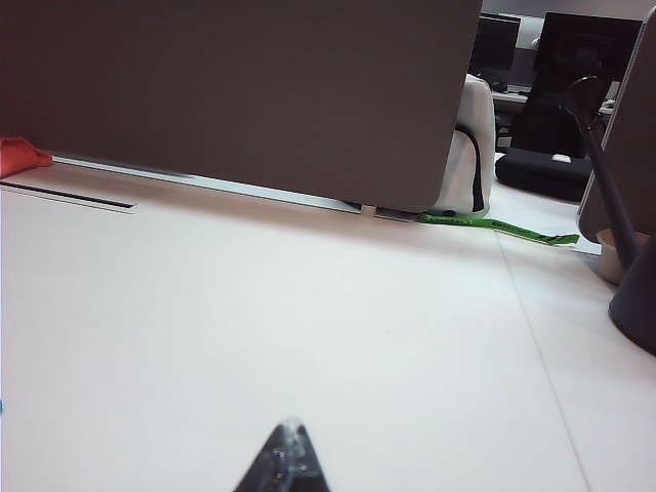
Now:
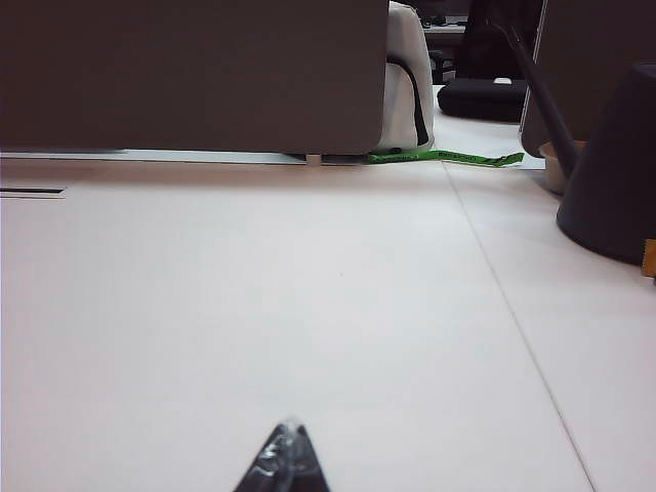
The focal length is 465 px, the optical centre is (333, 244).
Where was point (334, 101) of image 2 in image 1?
[398, 160]
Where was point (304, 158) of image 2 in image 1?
[360, 207]
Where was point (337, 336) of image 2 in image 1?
[377, 395]
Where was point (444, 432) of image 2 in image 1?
out of view
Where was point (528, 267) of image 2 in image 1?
[576, 355]
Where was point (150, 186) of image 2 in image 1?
[212, 213]
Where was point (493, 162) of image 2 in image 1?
[547, 239]
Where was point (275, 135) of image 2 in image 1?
[335, 183]
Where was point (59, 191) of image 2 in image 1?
[129, 206]
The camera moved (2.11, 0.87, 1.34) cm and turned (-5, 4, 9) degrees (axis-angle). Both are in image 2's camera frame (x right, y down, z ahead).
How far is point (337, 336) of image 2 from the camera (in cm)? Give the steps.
Same point in image 1: (377, 395)
Lens distortion: small
Corrected for the turn = (377, 395) rotated by (5, -4, -9) degrees = (363, 345)
Disparity in x = 363 - 337 = 26 px
Pixels from centre = 363 - 333 = 30 px
Depth = (focal length * move right - pixels from centre * move ahead) / disparity = (465 * 2.11 - 30 * 1.34) / 26 = (981.15 - 40.2) / 26 = 940.95 / 26 = 36.2 cm
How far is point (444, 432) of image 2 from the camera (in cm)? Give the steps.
Same point in image 1: out of view, so can't triangulate
Estimated depth ≈ 28.3 cm
